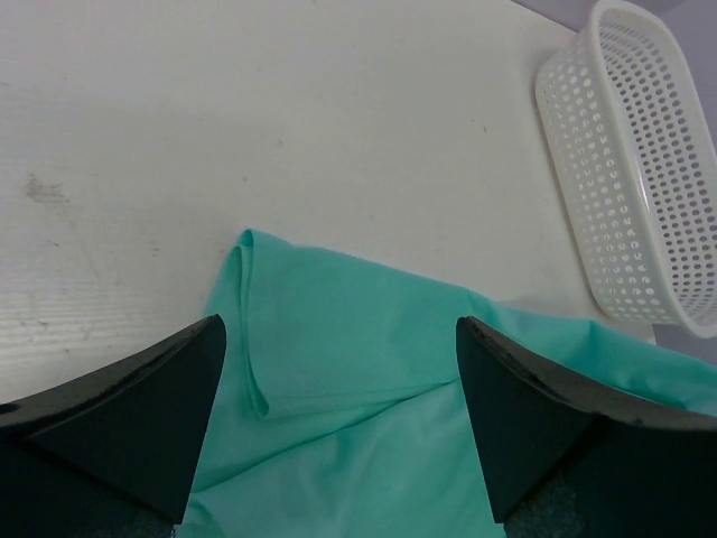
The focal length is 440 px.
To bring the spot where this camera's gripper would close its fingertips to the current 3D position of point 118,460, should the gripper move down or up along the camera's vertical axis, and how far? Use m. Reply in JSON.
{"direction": "down", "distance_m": 0.018}

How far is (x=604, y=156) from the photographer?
1.372 feet

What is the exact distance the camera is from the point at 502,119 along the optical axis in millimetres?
448

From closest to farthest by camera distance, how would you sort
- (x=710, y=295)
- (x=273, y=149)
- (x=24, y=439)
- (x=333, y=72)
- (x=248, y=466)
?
1. (x=24, y=439)
2. (x=248, y=466)
3. (x=273, y=149)
4. (x=333, y=72)
5. (x=710, y=295)

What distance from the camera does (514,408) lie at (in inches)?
3.75

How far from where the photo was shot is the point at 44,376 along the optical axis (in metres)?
0.206

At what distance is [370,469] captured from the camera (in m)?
0.291

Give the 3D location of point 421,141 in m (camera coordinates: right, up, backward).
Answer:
(0.056, 0.113, -0.377)

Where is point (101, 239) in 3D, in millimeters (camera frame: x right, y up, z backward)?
(-134, 18, -230)

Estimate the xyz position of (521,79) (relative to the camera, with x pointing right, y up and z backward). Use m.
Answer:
(0.183, 0.216, -0.483)

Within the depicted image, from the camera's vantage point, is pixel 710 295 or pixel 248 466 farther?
pixel 710 295

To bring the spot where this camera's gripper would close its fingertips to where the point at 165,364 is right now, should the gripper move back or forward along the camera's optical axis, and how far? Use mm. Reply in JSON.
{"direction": "back", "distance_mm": 47}

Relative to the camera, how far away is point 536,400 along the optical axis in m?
0.084

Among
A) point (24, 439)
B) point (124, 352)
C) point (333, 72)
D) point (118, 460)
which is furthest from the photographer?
point (333, 72)

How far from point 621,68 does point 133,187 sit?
60.4cm

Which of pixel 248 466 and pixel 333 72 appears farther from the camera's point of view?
pixel 333 72

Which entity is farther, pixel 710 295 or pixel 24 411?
pixel 710 295

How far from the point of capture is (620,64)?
21.95 inches

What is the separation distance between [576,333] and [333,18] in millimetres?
326

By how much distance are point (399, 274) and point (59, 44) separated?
0.249 meters

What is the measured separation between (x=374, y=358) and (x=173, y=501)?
0.210 meters

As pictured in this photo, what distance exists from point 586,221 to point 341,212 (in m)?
0.283

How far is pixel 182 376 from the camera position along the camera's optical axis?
11.2 cm

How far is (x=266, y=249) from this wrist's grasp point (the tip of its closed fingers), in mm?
139

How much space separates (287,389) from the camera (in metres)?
0.269

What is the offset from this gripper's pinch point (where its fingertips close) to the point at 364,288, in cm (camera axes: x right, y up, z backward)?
(1.1, 0.7, -16.3)

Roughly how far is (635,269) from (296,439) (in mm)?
354
